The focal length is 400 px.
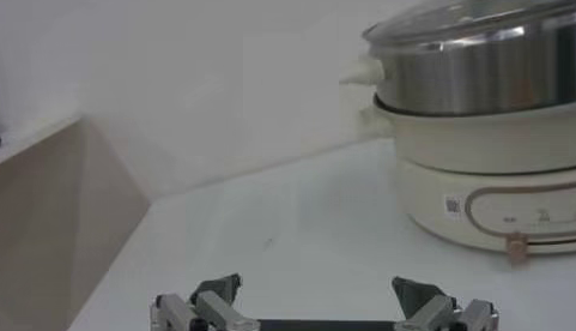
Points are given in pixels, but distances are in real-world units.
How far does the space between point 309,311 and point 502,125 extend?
0.24 meters

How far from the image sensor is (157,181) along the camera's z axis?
2.564 feet

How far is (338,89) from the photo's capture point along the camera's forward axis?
27.93 inches

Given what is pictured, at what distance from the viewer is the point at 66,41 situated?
688mm

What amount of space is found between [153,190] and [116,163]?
0.08 m

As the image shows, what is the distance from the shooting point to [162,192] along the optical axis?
0.79m

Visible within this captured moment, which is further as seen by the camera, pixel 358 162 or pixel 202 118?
pixel 202 118

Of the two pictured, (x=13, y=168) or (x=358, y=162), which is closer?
(x=358, y=162)

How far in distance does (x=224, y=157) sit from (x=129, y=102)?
0.636 feet

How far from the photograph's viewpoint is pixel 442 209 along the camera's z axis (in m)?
0.39

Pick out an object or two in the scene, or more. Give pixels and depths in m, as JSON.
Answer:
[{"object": "steamer", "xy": [541, 73], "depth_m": 0.278}]

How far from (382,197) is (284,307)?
8.55 inches

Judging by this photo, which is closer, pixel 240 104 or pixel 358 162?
pixel 358 162

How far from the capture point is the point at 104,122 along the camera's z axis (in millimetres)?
739

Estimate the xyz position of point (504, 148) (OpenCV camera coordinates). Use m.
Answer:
(0.177, -0.014, 0.314)

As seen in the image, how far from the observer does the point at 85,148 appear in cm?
75.7

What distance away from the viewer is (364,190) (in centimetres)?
56.5

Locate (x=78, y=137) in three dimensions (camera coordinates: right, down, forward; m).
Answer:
(-0.389, -0.051, 0.746)
